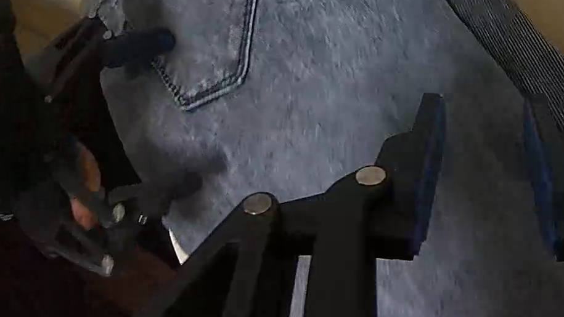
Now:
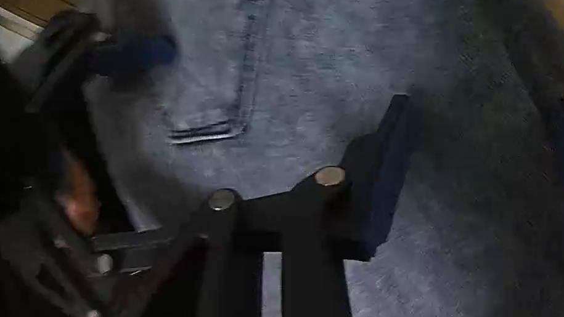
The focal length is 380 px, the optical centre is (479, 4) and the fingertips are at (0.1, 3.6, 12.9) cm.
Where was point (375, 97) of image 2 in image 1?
[345, 33]
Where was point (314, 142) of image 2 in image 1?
[299, 75]
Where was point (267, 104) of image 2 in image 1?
[262, 53]
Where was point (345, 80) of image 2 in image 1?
[322, 25]
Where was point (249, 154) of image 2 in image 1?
[248, 97]
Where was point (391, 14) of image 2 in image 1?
out of view
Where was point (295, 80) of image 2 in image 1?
[284, 32]
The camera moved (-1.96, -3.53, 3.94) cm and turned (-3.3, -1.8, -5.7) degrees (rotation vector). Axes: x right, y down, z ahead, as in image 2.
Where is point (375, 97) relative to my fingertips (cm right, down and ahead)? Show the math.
In image 1: (345, 33)
Lens distortion: small
Without the rotation = (345, 33) rotated by (3.3, 1.8, 5.7) degrees = (357, -2)
Shift in y = -2 - 97 = -99 px
Pixels from centre = -2 - 4 = -6 px
Depth = (focal length * move down - pixels from centre * move ahead) / shift = (380 * (-3.53) - (-6) * 3.94) / (-99) = (-1341.4 - (-23.64)) / (-99) = -1317.76 / (-99) = 13.3 cm
Right of the camera ≈ -3.8 cm
Down from the camera ≈ 3.4 cm
From the fingertips = (right, down, depth) - fingertips = (-3.8, 3.4, 13.3) - (0.1, 3.6, 12.9) = (-3.9, -0.2, 0.4) cm
If I closed now, would that point be between the fingertips? maybe
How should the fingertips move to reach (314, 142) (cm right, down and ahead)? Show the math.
In image 1: (299, 75)
Lens distortion: too large to triangulate
Depth by eye ≈ 12.5 cm
Right of the camera ≈ -6.2 cm
Down from the camera ≈ 5.1 cm
From the fingertips = (right, down, depth) - fingertips = (-6.2, 5.1, 12.5) - (0.1, 3.6, 12.9) = (-6.3, 1.5, -0.4) cm
If I closed now, would that point be between the fingertips? no
